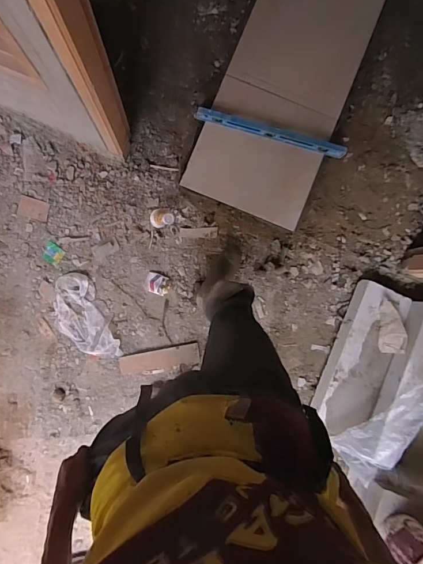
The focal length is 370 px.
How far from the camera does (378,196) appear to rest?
165.6 centimetres

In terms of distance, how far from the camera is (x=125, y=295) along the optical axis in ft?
5.056

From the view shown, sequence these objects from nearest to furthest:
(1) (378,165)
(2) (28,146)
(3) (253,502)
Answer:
(3) (253,502), (2) (28,146), (1) (378,165)

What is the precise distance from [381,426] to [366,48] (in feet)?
5.175

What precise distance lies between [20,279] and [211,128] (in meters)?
1.009

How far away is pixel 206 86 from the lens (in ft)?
5.062

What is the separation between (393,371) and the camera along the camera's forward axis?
1.562 m

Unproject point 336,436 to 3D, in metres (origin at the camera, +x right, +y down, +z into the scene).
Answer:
(0.492, 0.612, 1.570)

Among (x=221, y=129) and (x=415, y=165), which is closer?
(x=221, y=129)

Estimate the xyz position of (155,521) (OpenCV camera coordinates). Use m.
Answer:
(-0.050, 0.205, 0.333)

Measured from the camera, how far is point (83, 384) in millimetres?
1502

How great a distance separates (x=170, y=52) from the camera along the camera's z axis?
5.020 ft

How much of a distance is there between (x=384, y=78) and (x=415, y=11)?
30.5cm

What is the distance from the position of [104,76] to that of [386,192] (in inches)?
50.28

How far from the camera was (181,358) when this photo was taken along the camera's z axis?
157.3 cm

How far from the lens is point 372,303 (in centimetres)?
158.2

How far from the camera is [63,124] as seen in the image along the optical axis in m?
1.423

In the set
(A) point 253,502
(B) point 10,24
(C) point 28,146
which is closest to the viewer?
(A) point 253,502

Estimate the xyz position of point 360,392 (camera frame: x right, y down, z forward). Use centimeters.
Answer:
(59.5, 44.0, 158.1)

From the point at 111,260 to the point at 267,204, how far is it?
2.324ft

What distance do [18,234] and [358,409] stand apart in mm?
1562

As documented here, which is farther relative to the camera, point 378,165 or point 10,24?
point 378,165

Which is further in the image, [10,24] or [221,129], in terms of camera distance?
[221,129]
